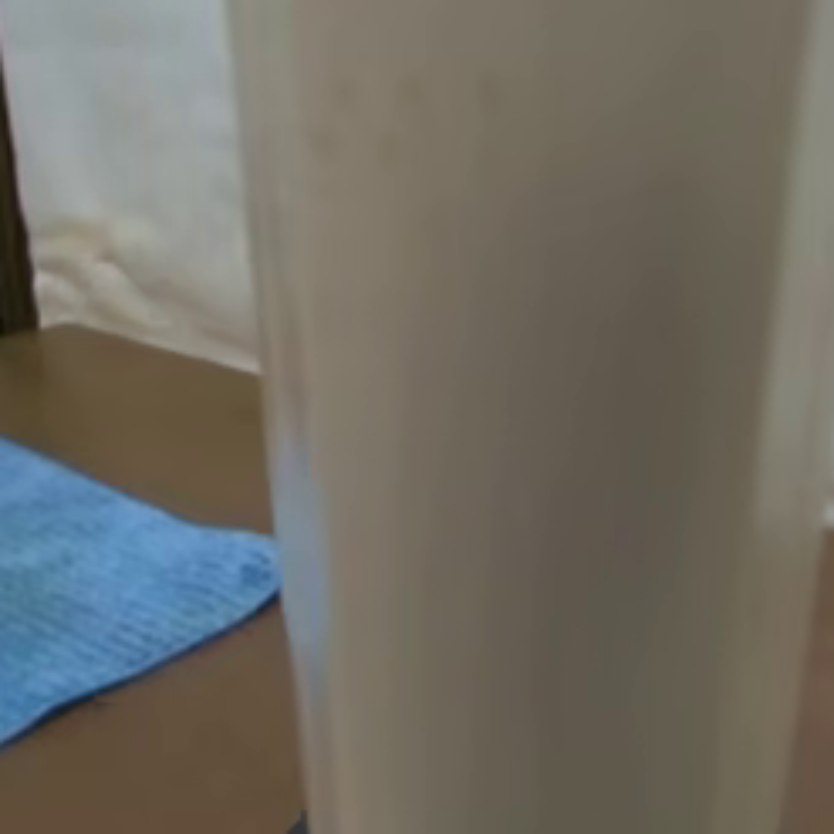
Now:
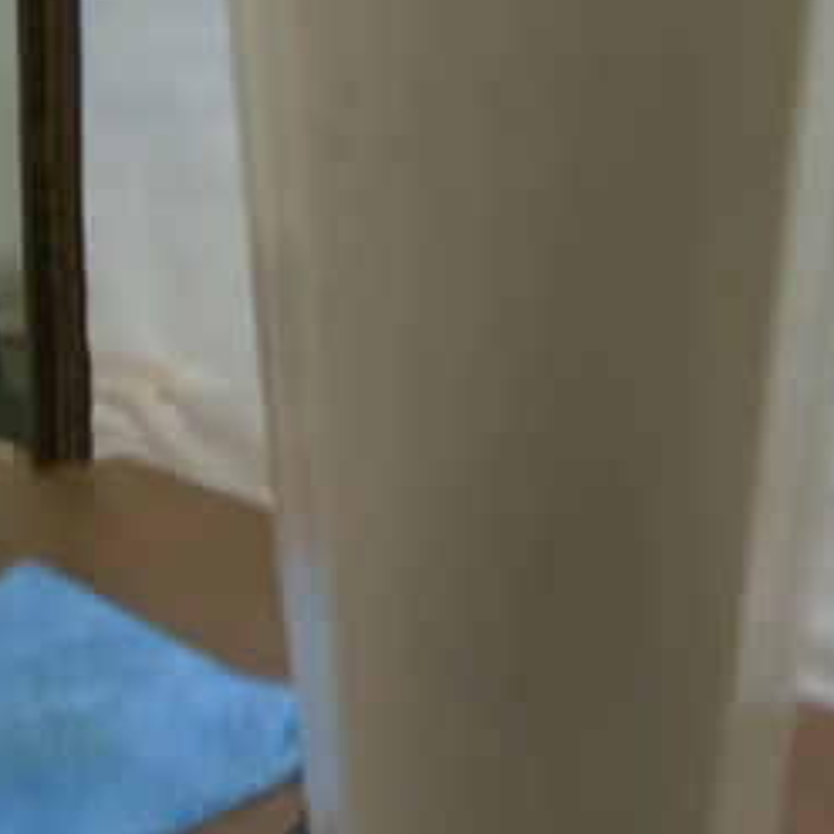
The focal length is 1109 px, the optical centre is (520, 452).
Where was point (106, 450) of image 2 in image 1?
[52, 319]
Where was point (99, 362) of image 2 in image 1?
[36, 230]
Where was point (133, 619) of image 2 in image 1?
[83, 477]
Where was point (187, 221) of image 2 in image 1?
[112, 65]
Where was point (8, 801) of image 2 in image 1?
out of view
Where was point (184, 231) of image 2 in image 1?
[109, 77]
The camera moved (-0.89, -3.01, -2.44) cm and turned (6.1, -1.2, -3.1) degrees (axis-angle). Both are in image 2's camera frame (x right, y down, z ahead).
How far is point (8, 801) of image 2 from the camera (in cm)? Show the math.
Match in image 1: out of view, so can't triangulate
Estimated depth ≈ 46.3 cm
